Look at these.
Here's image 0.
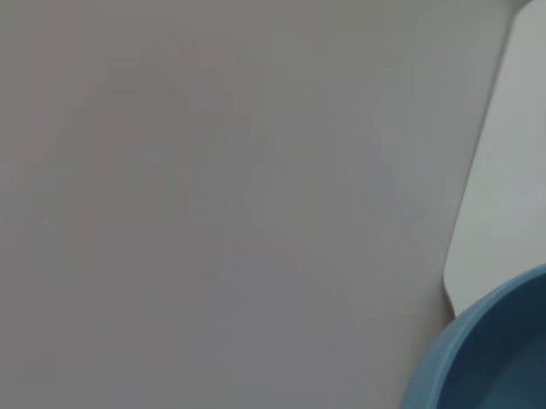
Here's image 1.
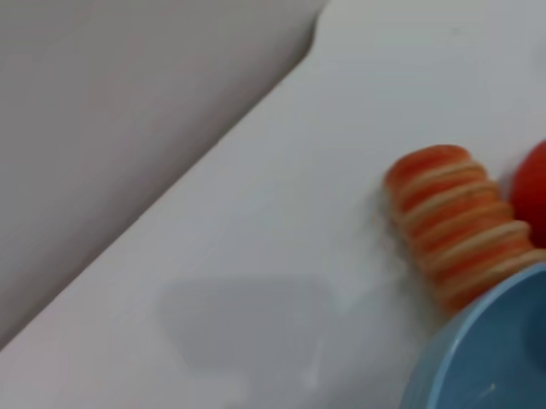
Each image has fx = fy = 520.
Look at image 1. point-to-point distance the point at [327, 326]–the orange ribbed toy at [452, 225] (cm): 8.8
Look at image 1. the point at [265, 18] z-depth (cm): 37.6
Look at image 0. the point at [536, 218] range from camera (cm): 43.5
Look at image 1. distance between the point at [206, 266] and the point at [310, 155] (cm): 10.4
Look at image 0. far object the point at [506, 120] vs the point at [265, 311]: point at [506, 120]
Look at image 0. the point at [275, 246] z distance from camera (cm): 35.1
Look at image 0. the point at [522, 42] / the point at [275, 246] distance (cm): 42.5
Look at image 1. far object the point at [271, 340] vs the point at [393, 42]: point at [393, 42]
